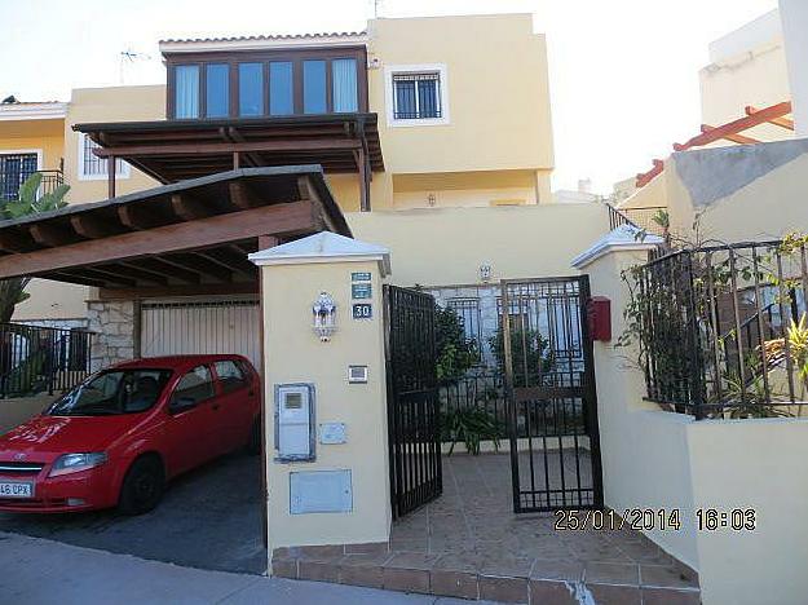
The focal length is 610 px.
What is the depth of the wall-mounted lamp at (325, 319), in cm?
482.8
